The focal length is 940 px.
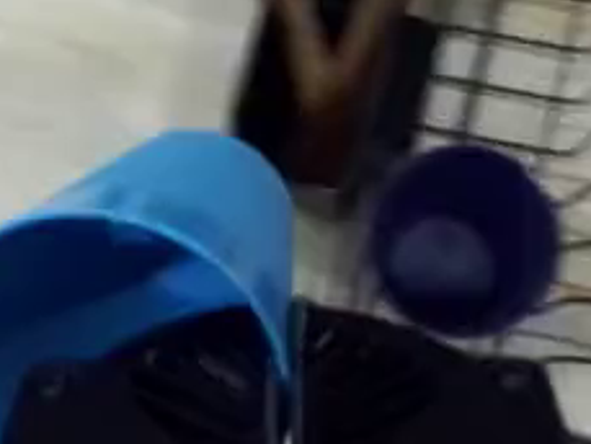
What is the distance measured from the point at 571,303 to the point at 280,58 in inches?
7.93

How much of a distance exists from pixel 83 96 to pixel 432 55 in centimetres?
18.5

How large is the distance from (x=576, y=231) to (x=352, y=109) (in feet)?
0.522

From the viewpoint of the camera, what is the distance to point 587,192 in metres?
0.491

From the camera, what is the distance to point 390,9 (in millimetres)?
369

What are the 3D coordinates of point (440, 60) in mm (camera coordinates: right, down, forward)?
(76, -85, 500)

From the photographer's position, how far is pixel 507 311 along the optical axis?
15.89 inches

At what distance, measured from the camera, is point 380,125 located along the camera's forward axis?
0.462 meters

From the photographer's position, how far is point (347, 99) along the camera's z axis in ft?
1.300

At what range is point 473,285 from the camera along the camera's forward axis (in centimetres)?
46.4

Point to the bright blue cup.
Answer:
(109, 311)

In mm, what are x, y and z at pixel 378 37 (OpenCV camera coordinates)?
(33, -73, 376)

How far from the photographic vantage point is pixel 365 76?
38.4 centimetres

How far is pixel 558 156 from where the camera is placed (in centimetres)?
49.4

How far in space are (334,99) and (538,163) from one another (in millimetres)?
145
